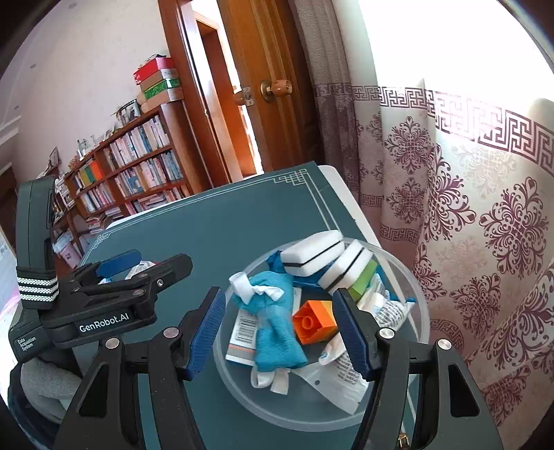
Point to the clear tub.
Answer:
(419,311)

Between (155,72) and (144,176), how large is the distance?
2.462 ft

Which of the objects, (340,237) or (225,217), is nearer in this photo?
(340,237)

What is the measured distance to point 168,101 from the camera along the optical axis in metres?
0.952

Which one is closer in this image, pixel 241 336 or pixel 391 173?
pixel 241 336

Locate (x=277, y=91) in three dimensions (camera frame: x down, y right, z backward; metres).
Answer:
(-0.393, -0.002, -0.489)

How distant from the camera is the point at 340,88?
603 mm

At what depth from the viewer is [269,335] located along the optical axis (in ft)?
0.534

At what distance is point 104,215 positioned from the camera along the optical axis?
5.030 ft

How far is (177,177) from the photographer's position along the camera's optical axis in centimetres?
128.0

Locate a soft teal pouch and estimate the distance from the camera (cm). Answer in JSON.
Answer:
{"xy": [277, 332], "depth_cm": 16.2}

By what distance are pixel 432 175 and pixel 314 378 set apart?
29.1 cm

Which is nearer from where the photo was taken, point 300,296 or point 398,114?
point 300,296

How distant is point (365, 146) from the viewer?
62.4 cm

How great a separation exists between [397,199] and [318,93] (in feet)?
1.638

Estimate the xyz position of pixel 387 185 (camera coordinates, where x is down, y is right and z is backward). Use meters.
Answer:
(-0.130, 0.291, -0.503)

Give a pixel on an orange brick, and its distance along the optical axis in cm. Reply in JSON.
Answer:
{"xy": [313, 325], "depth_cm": 17.8}

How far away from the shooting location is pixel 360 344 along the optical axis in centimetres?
7.2

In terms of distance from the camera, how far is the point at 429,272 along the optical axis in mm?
277

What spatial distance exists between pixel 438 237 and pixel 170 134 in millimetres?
1302
